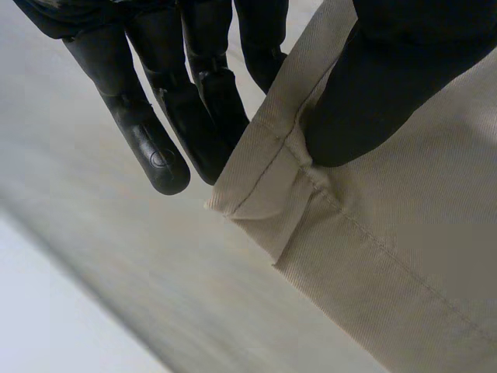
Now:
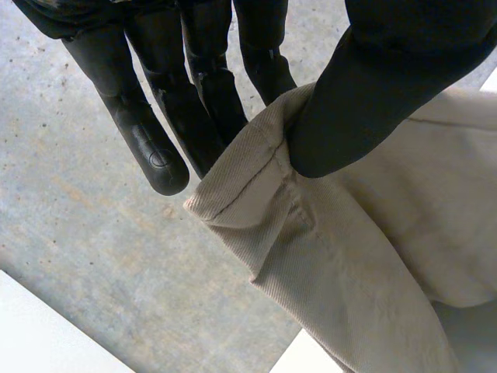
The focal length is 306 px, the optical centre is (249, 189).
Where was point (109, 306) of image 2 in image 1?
[198, 341]
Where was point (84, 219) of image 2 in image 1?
[166, 238]
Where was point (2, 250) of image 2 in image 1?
[86, 274]
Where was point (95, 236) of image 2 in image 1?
[179, 258]
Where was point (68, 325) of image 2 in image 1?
[154, 362]
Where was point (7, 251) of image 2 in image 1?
[91, 275]
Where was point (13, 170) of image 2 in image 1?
[95, 187]
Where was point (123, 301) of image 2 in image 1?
[212, 336]
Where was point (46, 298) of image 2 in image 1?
[130, 329]
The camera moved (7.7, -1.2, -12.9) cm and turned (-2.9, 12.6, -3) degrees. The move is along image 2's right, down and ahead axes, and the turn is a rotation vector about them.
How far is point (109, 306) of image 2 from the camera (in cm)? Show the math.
Match in image 1: (198, 341)
Lens distortion: small
Corrected for the turn = (198, 341) rotated by (2.9, -12.6, 3) degrees = (119, 327)
Parallax in y = 327 - 306 = 21 px
Pixels from centre = 327 - 189 = 138 px
Depth = (focal length × move down - pixels from centre × move ahead) / parallax = (306 × (-1.2) - 138 × (-12.9)) / 21 = (-367.2 - (-1780.2)) / 21 = 1413 / 21 = 67.3 cm
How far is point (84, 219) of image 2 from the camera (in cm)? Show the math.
Match in image 1: (166, 238)
Lens distortion: small
Corrected for the turn = (166, 238) rotated by (2.9, -12.6, 3) degrees = (86, 219)
Parallax in x = 86 - 84 = 2 px, too small to triangulate
Depth by eye ≈ 67.7 cm
